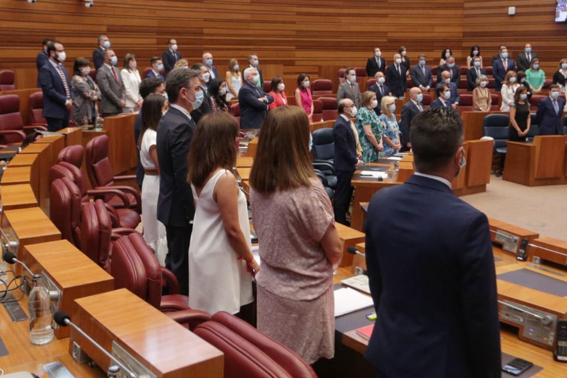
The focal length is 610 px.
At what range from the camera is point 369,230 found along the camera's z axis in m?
2.05

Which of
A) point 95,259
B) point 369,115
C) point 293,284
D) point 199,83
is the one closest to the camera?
point 293,284

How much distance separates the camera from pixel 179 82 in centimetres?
335

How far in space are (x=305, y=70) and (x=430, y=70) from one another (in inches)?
106

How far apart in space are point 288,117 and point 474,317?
94 cm

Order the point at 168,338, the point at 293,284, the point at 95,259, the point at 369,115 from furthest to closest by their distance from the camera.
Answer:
the point at 369,115, the point at 95,259, the point at 293,284, the point at 168,338

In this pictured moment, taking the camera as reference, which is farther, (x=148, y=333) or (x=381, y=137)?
(x=381, y=137)

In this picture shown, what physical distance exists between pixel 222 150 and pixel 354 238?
97 centimetres

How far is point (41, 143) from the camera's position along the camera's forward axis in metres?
5.21

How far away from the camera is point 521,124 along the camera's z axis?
9.56 m

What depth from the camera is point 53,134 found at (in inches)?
230

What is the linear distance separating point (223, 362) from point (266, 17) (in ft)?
40.0

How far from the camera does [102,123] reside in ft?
23.8

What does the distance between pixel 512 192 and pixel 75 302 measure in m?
7.80

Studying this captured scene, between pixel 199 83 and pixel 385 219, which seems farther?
pixel 199 83

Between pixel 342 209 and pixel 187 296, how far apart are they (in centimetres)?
298

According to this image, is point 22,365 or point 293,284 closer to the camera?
point 22,365

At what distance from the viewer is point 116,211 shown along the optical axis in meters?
4.30

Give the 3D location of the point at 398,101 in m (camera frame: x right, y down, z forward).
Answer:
(2.14, -1.69, 11.98)

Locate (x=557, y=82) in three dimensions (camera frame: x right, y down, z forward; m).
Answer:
(4.57, -1.82, 10.91)

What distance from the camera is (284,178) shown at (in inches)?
90.1

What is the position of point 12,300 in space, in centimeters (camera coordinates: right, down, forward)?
(-94, 39, 205)

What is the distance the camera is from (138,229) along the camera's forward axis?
14.2 ft
